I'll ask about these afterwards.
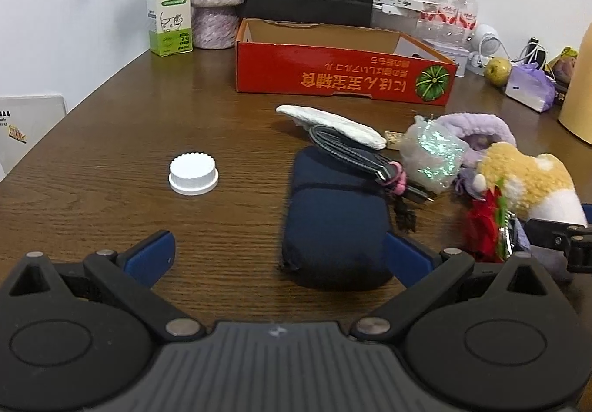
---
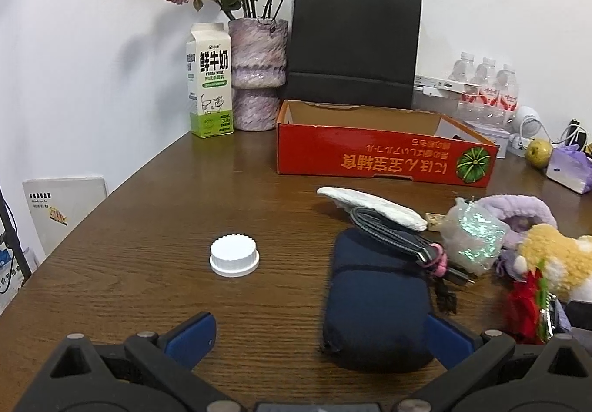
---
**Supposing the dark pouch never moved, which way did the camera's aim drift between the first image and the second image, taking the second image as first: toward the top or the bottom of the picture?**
the bottom

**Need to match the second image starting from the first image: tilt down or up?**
up

